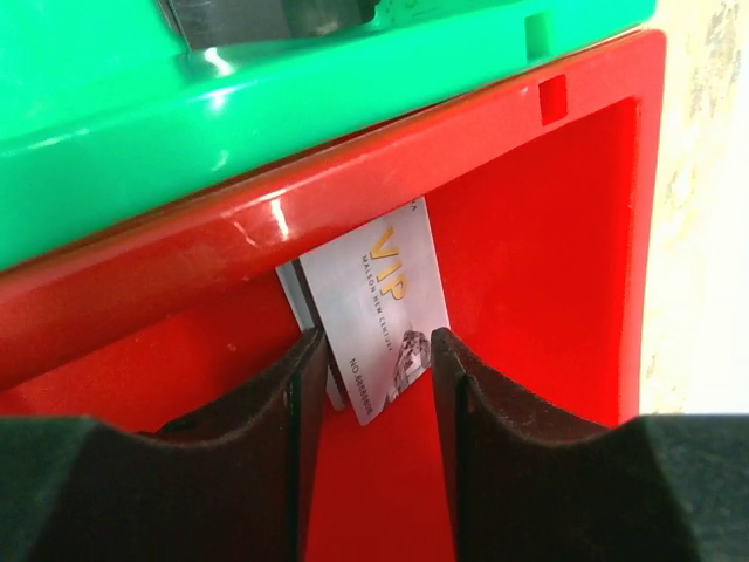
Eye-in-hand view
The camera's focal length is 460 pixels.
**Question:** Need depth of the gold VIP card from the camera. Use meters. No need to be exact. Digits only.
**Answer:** 0.15

